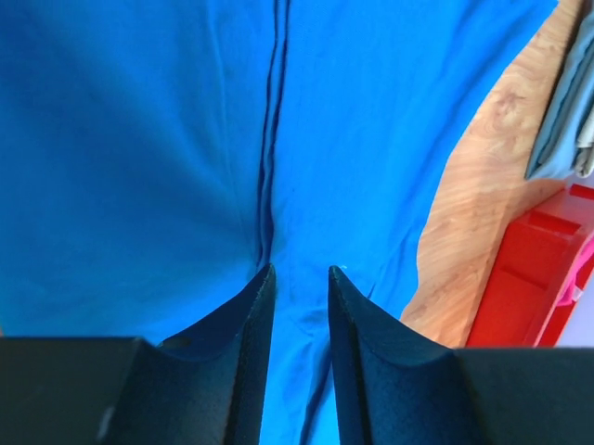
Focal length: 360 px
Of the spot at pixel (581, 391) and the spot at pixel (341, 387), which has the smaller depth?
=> The spot at pixel (581, 391) is nearer.
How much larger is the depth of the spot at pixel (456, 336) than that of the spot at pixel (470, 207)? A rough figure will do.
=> The gap is 138mm.
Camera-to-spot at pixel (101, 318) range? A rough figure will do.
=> Depth: 125mm.
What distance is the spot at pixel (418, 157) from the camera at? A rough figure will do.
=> About 211mm from the camera.
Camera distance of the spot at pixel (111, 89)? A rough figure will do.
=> The depth is 98mm.
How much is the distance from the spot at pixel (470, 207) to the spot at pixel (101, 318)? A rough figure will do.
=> Roughly 311mm in a straight line.
